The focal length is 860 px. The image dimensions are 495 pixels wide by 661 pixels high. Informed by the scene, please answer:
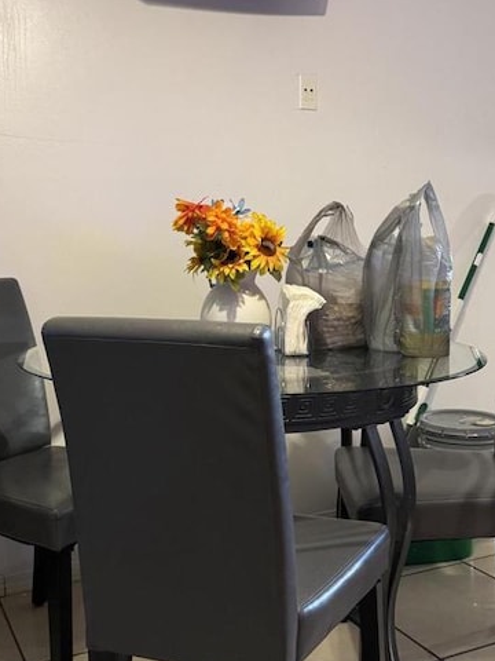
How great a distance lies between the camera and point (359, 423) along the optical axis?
1.69 m

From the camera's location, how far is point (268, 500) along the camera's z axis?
4.20 feet

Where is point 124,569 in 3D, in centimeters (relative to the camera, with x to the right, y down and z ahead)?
(-20, 38, 141)

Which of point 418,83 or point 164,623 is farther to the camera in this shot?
point 418,83

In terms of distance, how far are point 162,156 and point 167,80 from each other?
0.78ft

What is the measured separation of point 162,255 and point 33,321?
44 centimetres

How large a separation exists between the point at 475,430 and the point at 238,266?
1.27 m

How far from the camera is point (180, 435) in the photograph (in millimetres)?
1296

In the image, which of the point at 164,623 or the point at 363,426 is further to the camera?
the point at 363,426

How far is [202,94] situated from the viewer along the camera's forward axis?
2726 mm

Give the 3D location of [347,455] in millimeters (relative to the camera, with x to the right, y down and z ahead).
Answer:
(264, 328, 2274)

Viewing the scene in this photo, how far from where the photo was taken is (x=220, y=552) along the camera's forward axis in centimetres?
133

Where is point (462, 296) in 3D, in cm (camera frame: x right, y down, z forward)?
(83, -13, 327)

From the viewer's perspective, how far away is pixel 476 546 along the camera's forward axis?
2.92 metres

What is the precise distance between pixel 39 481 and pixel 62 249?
759 millimetres

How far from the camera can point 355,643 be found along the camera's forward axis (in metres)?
2.30

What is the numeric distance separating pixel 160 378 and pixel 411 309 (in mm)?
826

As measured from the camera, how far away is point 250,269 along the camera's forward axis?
1850mm

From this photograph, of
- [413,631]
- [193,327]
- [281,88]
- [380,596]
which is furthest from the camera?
[281,88]

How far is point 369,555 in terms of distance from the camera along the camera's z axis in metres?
1.64

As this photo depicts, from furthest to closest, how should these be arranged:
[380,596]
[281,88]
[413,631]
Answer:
[281,88], [413,631], [380,596]

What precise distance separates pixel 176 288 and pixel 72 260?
34 cm

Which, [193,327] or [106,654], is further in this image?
[106,654]
